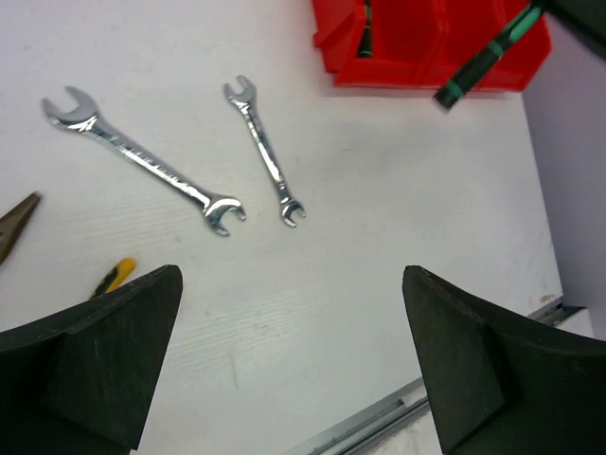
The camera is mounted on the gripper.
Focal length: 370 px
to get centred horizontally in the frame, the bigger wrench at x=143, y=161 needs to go right.
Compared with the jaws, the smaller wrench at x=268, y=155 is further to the left in the image.
